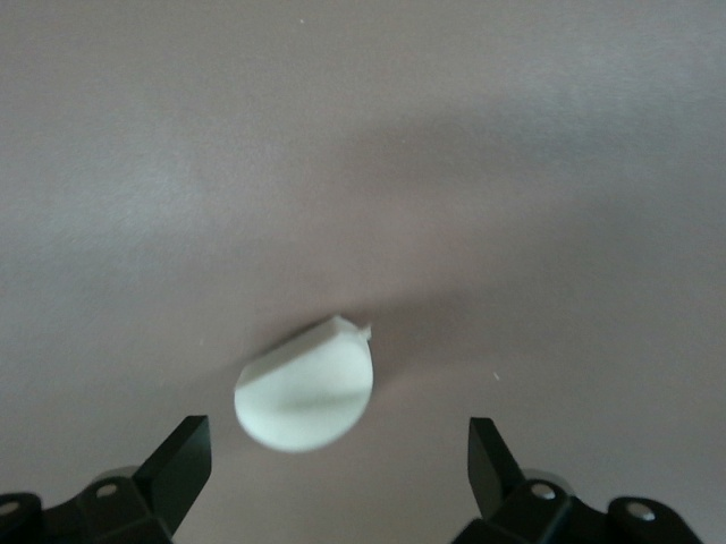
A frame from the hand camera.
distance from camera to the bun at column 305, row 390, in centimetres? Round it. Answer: 20 cm
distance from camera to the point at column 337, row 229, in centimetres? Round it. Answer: 21 cm
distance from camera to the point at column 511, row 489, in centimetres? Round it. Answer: 11 cm
